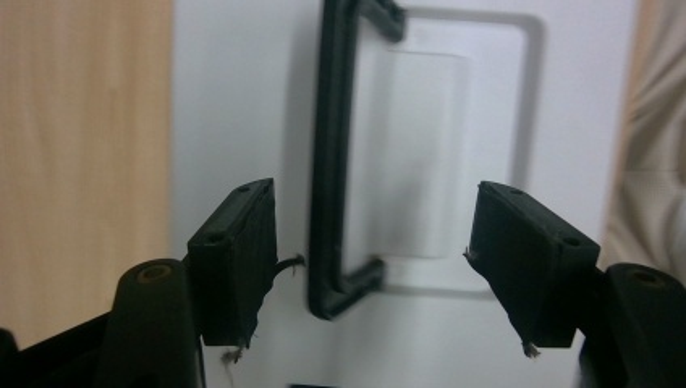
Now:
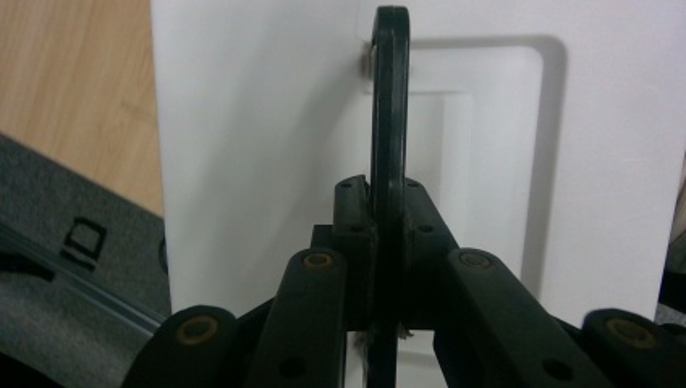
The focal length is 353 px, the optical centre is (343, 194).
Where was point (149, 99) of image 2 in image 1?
out of view
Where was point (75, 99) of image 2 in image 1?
out of view
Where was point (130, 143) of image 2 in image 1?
out of view
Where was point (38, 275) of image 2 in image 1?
out of view
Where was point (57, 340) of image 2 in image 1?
out of view
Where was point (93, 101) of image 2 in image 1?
out of view
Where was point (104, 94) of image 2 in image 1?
out of view
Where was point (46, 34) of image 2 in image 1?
out of view
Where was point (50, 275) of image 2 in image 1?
out of view
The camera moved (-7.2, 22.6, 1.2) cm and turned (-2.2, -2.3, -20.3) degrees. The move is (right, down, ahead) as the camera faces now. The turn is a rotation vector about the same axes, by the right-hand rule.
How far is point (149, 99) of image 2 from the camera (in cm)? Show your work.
Match in image 1: out of view, so can't triangulate
Estimated depth ≈ 32.5 cm
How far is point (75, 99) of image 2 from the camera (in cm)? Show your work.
Match in image 1: out of view, so can't triangulate
Estimated depth ≈ 33.4 cm
